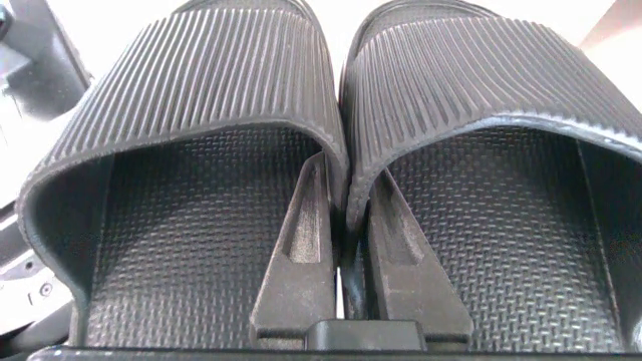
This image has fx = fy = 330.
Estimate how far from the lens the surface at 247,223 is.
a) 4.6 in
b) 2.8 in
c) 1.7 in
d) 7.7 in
a) 4.6 in
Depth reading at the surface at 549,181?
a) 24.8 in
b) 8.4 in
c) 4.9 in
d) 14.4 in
c) 4.9 in
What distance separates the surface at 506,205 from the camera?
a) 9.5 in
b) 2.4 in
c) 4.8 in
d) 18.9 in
c) 4.8 in
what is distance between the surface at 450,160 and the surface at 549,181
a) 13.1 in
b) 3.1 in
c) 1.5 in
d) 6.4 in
c) 1.5 in
